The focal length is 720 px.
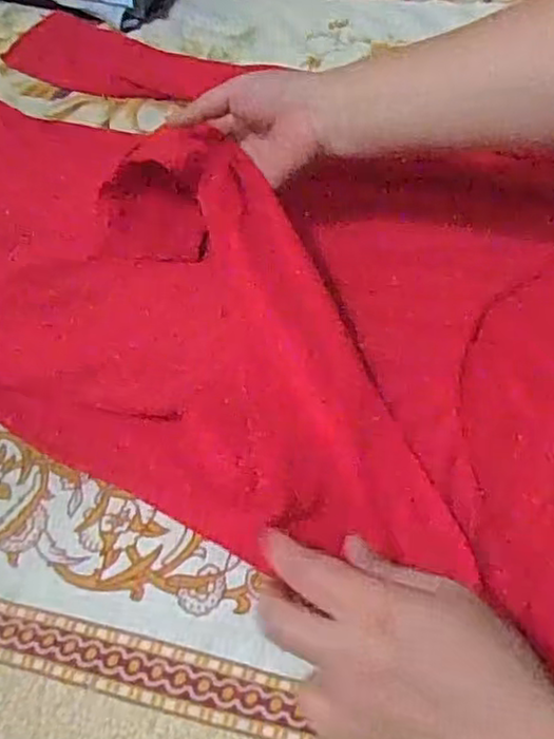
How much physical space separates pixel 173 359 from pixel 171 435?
5.2 centimetres

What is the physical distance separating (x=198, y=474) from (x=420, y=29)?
0.452m

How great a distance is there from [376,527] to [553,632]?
9.8 cm

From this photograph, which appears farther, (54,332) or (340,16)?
(340,16)

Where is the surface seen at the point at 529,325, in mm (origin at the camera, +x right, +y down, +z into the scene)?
(161, -29, 456)

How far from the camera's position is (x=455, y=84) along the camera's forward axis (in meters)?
0.378

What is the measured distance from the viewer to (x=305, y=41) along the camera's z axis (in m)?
0.632

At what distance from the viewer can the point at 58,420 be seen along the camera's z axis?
454mm

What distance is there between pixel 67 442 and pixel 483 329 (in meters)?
0.269

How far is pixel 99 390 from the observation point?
458 millimetres

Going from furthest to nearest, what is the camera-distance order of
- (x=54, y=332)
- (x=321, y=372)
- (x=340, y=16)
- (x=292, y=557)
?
(x=340, y=16) → (x=54, y=332) → (x=321, y=372) → (x=292, y=557)

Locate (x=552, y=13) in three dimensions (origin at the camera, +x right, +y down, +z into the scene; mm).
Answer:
(139, -180, 346)

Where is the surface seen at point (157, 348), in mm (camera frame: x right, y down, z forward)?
(-76, -14, 463)

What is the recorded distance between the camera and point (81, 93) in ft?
2.065

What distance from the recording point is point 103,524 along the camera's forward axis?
16.20 inches

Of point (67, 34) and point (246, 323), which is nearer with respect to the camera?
point (246, 323)

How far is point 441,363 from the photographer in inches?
17.69

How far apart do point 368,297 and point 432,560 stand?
16.8cm

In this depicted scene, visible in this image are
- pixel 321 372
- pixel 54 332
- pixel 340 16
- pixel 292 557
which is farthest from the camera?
pixel 340 16

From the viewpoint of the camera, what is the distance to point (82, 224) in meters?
0.529

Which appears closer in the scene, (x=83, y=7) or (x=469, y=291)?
(x=469, y=291)

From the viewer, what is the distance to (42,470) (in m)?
0.437

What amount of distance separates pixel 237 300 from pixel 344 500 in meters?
0.144
